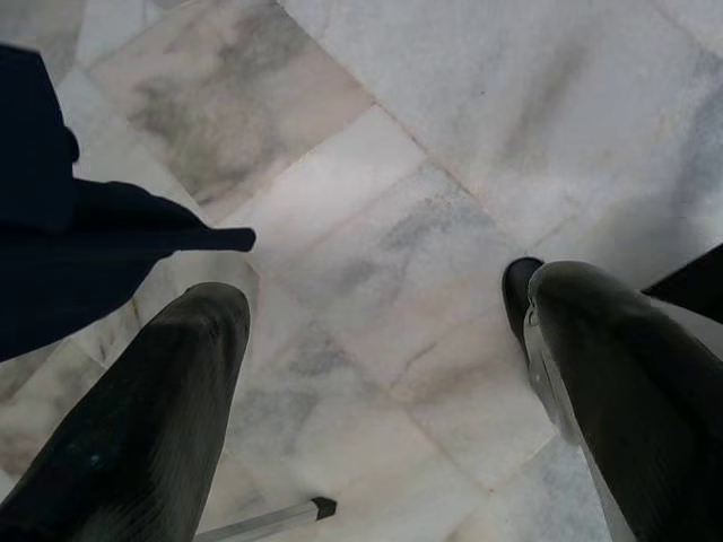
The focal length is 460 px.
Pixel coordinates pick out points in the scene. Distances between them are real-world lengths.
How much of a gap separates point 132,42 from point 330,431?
71.3cm

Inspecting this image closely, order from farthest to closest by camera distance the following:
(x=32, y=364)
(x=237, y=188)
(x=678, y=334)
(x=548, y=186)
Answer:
(x=32, y=364), (x=237, y=188), (x=548, y=186), (x=678, y=334)

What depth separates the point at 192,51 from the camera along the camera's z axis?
733 mm

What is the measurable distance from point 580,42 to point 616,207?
22.3 centimetres

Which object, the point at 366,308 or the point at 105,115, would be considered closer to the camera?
the point at 366,308

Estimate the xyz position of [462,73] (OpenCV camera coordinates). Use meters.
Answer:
(0.130, -0.271, 0.634)

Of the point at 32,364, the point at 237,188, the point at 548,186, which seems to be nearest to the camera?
the point at 548,186

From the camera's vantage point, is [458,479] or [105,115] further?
[105,115]

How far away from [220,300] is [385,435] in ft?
2.05

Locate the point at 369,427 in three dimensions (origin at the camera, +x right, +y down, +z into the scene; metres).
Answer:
(0.002, 0.230, 0.670)

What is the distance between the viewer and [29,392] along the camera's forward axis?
2.736 feet

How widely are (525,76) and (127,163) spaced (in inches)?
25.16

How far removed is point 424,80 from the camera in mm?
646

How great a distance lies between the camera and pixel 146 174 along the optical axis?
0.76 metres

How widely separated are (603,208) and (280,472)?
60.0 cm

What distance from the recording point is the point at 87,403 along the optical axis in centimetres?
5.9

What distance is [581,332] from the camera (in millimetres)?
83

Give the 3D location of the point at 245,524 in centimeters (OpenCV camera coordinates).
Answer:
(-16.1, 33.4, 59.9)

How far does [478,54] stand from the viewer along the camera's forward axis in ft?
2.06

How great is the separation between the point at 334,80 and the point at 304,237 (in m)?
0.23

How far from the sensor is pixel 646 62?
0.59 meters

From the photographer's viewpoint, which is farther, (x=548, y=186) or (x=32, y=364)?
(x=32, y=364)

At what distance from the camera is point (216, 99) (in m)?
0.72
